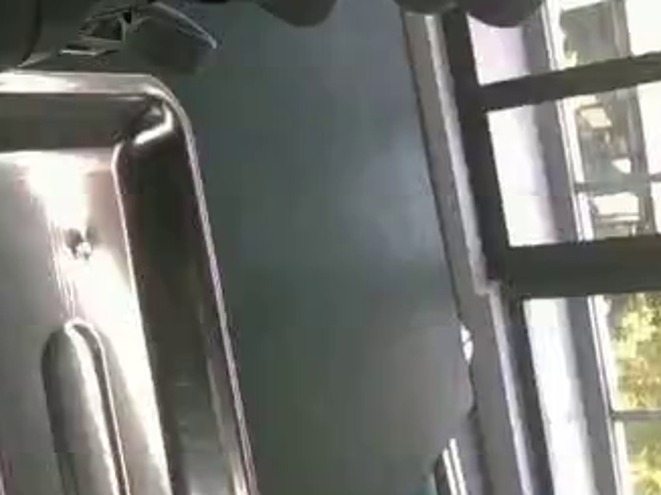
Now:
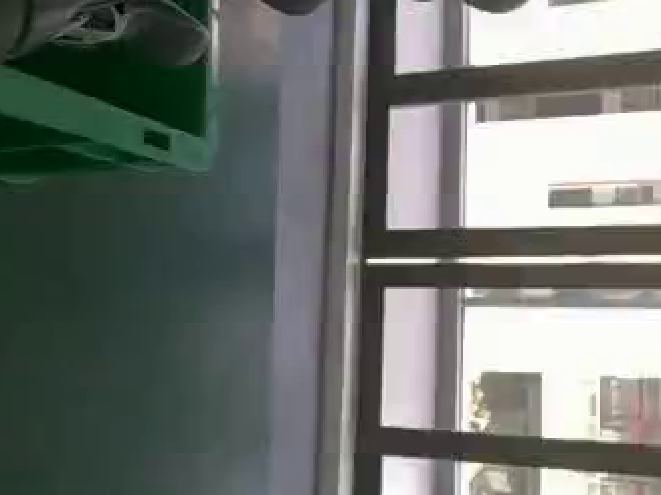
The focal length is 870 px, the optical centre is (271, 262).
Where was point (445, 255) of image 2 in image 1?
out of view
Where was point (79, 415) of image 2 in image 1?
[235, 97]
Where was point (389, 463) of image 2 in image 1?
[495, 121]
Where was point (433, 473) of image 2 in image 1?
[538, 121]
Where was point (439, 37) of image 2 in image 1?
out of view
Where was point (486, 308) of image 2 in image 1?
out of view
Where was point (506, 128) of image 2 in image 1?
out of view
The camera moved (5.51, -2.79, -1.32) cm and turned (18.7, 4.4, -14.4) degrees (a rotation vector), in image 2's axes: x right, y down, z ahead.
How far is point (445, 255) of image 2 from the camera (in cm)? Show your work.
In image 1: out of view, so can't triangulate
Depth by eye ≈ 280.4 cm
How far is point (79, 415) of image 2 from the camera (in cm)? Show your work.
In image 1: (235, 97)
Lens distortion: small
Corrected for the turn = (235, 97) rotated by (-18.7, -4.4, 14.4) degrees = (175, 368)
Parallax in x = 175 - 79 = 96 px
Pixels from centre = 175 - 271 = -96 px
Depth = (focal length * move right - pixels from centre * move ahead) / parallax = (870 * 5.51 - (-96) * (-1.32)) / 96 = (4793.7 - 126.72) / 96 = 4666.98 / 96 = 48.6 cm
